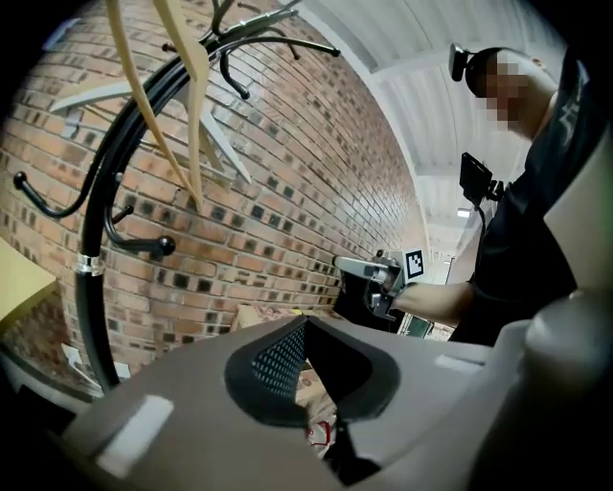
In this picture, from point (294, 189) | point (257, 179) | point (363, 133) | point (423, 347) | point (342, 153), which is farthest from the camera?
point (363, 133)

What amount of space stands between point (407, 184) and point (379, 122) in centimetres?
86.4

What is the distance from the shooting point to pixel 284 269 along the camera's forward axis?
0.608 m

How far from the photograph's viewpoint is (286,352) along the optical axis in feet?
0.256

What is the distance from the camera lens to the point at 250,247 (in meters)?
0.498

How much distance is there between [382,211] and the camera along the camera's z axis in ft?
3.553

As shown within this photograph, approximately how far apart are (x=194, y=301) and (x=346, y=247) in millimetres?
786

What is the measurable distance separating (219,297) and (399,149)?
1.909 metres

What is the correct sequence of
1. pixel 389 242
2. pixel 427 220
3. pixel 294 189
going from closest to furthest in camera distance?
pixel 294 189
pixel 389 242
pixel 427 220

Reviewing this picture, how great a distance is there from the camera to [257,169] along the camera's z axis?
0.454 meters

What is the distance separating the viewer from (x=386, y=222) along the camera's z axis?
116.7cm

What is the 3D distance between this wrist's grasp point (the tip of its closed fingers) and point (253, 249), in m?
0.443

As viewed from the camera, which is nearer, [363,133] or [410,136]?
[363,133]

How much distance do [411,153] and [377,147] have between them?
4.317 ft

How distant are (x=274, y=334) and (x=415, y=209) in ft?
8.093

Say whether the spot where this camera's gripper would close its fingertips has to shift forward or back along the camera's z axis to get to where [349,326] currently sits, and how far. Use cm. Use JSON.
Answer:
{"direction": "back", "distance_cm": 1.9}

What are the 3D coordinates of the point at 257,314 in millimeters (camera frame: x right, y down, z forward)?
(-179, 256, 492)

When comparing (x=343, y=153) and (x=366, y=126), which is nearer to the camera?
(x=343, y=153)

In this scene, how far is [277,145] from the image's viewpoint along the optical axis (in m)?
0.475

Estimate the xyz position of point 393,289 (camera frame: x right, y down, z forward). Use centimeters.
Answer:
(16.5, 8.3, 24.1)

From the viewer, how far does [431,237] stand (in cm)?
345.1

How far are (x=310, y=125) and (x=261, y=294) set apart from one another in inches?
30.37

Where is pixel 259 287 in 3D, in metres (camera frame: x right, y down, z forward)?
(-0.183, 0.167, 0.545)

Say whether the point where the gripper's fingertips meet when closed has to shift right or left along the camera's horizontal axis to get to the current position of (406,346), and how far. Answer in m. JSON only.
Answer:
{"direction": "right", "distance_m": 0.047}

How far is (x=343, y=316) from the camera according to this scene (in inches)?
31.15

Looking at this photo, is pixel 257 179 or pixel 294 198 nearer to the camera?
pixel 257 179

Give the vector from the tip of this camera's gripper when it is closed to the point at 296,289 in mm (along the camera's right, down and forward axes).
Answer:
(-50, 156, 557)
